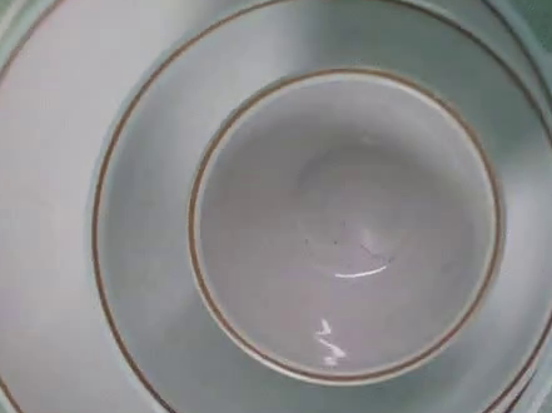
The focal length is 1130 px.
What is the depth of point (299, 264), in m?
0.34
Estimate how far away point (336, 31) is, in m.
0.31
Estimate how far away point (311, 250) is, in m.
0.34
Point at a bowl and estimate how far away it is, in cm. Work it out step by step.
Position in the image: (343, 197)
Edge pixels: (344, 69), (344, 384)
Apparent size = 384 - 69 = 315 px
Physical size ≈ 9.5 cm
Distance = focal length * physical size / apparent size = 1130 * 9.5 / 315 = 34.1 cm
